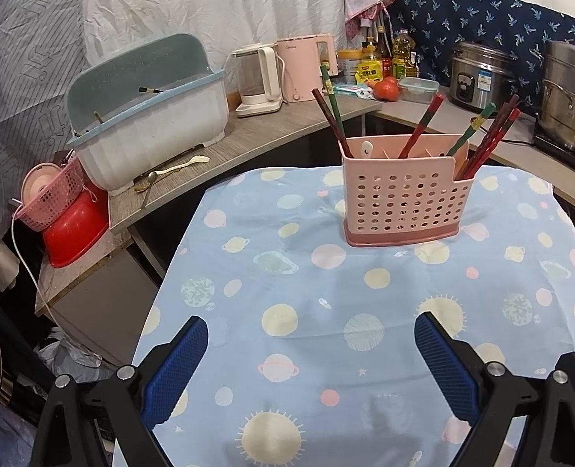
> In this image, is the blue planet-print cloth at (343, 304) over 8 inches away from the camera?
yep
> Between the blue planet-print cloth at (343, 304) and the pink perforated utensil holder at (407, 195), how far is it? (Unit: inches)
6.4
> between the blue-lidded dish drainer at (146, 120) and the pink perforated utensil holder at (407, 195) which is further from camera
blue-lidded dish drainer
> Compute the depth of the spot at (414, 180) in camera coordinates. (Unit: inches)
11.4
